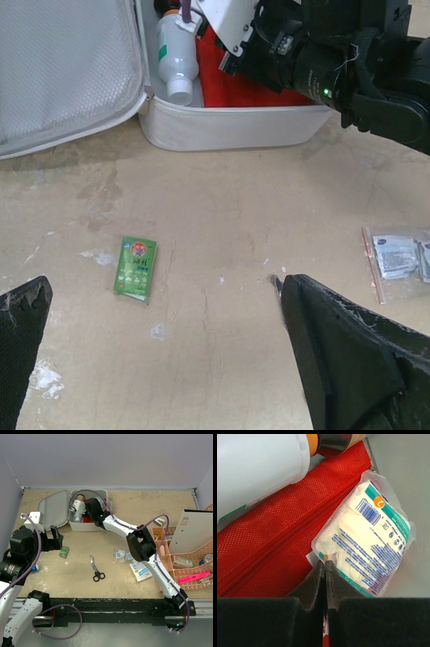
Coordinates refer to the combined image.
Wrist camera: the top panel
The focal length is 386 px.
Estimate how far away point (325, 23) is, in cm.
28.0
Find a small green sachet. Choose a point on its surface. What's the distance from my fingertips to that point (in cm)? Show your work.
Where the fingertips would meet: at (173, 283), depth ≈ 14.8 cm
Small green sachet: at (135, 267), depth ≈ 37.7 cm
Ahead = object depth - fingertip depth = 37.7 - 14.8 = 22.9 cm
Right of the fingertips ≈ -4.9 cm
Down from the fingertips ≈ 2.3 cm
Straight-line distance = √(ahead² + right² + down²) = √(22.9² + (-4.9)² + 2.3²) = 23.5 cm
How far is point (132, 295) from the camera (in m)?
0.371
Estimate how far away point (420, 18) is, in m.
0.584
